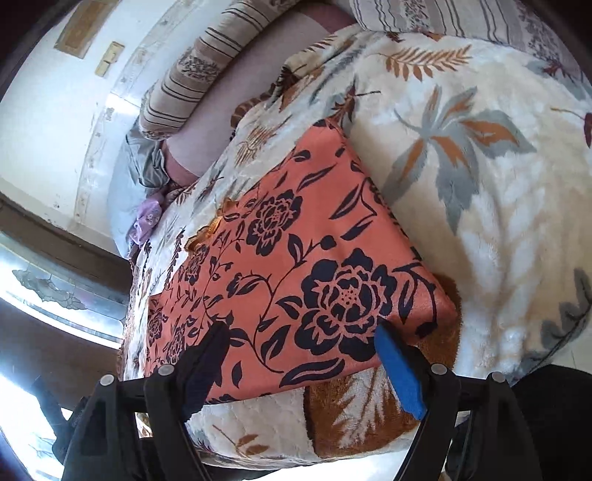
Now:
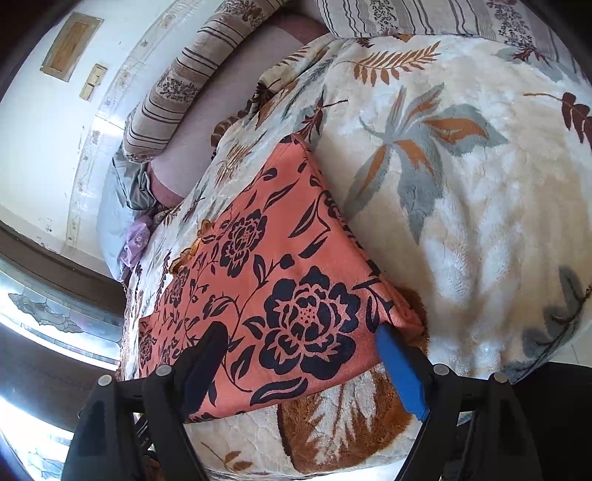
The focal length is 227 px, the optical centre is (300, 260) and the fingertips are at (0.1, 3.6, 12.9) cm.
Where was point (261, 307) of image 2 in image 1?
[298, 287]
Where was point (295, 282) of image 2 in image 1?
[337, 263]
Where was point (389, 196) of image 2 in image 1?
[426, 188]
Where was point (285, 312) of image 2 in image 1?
[325, 293]
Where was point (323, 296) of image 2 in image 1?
[366, 278]
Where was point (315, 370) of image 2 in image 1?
[353, 351]
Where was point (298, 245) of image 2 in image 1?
[340, 227]
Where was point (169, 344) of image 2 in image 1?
[184, 322]
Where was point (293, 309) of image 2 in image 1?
[334, 290]
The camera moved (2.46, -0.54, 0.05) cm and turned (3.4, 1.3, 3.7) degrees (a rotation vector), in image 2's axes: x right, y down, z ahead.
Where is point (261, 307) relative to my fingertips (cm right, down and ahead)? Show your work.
In image 1: (298, 287)
Lens distortion: small
With the camera's turn undone = (298, 287) rotated by (-3.4, -1.3, -3.7) degrees = (295, 301)
Shift in x = 295 - 261 = 34 px
Pixels from centre = 295 - 300 = -5 px
Depth = (focal length * move right - pixels from centre * move ahead) / shift = (227 * 2.46 - (-5) * 0.05) / 34 = (558.42 - (-0.25)) / 34 = 558.67 / 34 = 16.4 cm
Right of the camera = (x - centre x) * depth / focal length = (261 - 300) * 16.4 / 227 = -2.8 cm
Down from the camera = (y - centre y) * depth / focal length = (307 - 260) * 16.4 / 227 = 3.4 cm
Offset = (right, down, depth) - fingertips = (-2.8, 3.4, 16.4) - (0.1, 3.6, 12.9) = (-2.9, -0.2, 3.5) cm
If I closed now, would that point be between the fingertips? no
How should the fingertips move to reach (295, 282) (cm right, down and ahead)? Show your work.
In image 1: (337, 263)
Lens distortion: small
With the camera's turn undone = (337, 263) rotated by (-3.4, -1.3, -3.7) degrees = (332, 274)
Shift in x = 332 - 295 = 37 px
Pixels from centre = 332 - 300 = 32 px
Depth = (focal length * move right - pixels from centre * move ahead) / shift = (227 * 2.46 - 32 * 0.05) / 37 = (558.42 - 1.6) / 37 = 556.82 / 37 = 15.0 cm
Right of the camera = (x - centre x) * depth / focal length = (295 - 300) * 15.0 / 227 = -0.3 cm
Down from the camera = (y - centre y) * depth / focal length = (282 - 260) * 15.0 / 227 = 1.5 cm
Offset = (right, down, depth) - fingertips = (-0.3, 1.5, 15.0) - (0.1, 3.6, 12.9) = (-0.4, -2.1, 2.1) cm
If I closed now, would that point be between the fingertips? no
